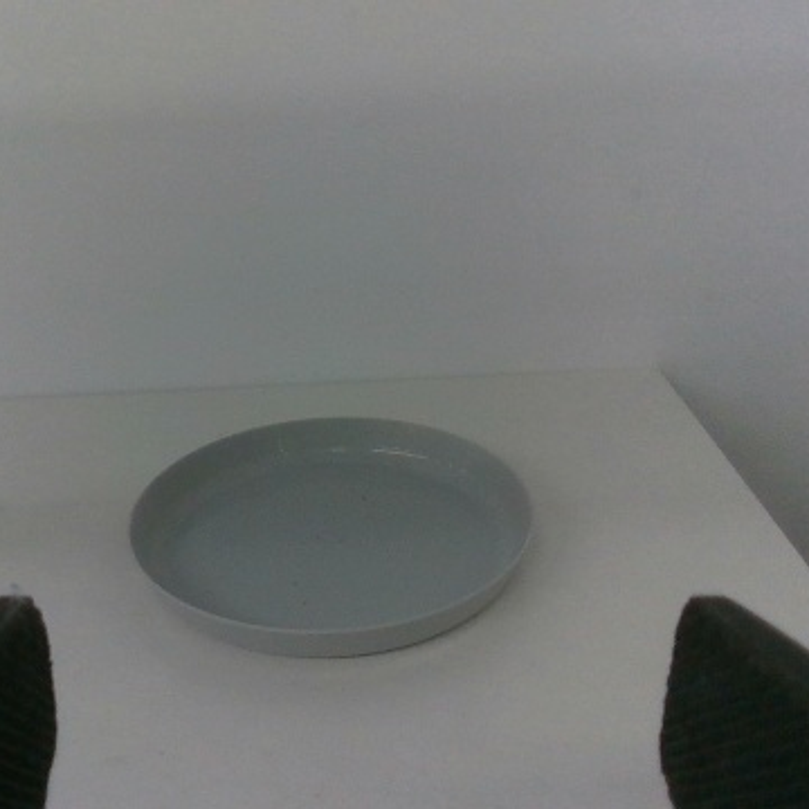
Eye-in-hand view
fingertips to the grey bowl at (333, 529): 37.6cm
